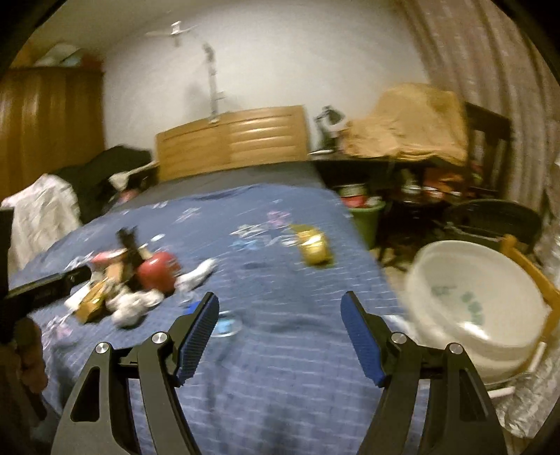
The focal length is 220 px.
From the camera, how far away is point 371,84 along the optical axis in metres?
1.51

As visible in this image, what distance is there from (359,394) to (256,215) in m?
0.52

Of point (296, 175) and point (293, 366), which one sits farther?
point (296, 175)

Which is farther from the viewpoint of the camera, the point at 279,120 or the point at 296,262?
the point at 279,120

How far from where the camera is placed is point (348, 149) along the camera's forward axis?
1494 millimetres

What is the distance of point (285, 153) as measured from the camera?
1799mm

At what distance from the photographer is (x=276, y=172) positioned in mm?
1452

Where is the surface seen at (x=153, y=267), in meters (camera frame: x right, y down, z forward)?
(-0.204, 0.045, 0.301)

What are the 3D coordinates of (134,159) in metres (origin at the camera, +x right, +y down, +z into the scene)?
(-1.470, -0.803, 1.707)

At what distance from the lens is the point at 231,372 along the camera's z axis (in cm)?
17.7

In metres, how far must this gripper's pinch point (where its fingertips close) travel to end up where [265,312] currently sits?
0.12

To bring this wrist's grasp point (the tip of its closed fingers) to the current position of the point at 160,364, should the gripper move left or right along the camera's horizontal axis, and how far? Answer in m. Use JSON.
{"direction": "left", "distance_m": 0.043}

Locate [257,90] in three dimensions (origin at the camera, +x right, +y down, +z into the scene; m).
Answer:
(-0.208, -1.368, 1.630)

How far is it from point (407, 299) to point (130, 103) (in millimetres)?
2830

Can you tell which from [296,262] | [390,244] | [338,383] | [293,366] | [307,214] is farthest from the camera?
[390,244]

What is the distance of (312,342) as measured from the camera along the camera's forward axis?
19.6 centimetres

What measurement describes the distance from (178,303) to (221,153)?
1.82m

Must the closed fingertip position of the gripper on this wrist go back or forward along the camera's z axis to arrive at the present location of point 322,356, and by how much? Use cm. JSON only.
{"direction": "forward", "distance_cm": 5.0}

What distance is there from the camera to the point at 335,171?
1.33m

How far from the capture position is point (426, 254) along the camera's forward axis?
0.949 ft

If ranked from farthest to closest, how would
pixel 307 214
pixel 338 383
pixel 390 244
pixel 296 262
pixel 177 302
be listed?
pixel 390 244, pixel 307 214, pixel 296 262, pixel 177 302, pixel 338 383

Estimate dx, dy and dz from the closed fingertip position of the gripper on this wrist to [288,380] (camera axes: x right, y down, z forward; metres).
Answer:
(0.006, 0.091, 0.034)

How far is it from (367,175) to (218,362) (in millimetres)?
1386

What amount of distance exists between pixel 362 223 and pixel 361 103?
125.2cm

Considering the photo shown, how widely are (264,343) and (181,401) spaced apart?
0.11 metres

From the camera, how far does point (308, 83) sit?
5.187 ft
